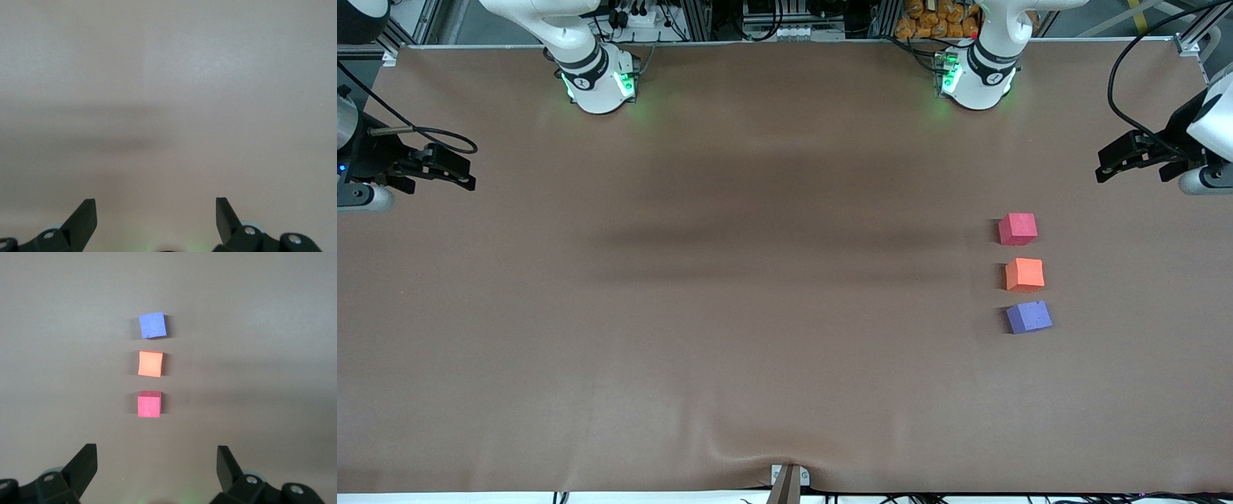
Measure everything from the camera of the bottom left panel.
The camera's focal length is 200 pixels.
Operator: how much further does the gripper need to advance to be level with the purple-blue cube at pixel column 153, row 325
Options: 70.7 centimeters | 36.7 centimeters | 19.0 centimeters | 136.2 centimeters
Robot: 36.7 centimeters
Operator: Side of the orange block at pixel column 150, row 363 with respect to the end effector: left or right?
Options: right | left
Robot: left
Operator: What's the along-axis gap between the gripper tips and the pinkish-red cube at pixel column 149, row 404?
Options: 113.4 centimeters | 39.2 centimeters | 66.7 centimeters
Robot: 39.2 centimeters
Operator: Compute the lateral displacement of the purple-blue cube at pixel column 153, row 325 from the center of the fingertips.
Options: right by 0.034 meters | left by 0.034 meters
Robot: left by 0.034 meters
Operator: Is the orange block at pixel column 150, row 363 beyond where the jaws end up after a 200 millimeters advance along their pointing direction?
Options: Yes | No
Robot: Yes
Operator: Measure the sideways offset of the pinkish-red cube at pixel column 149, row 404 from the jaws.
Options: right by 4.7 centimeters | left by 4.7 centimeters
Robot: left by 4.7 centimeters
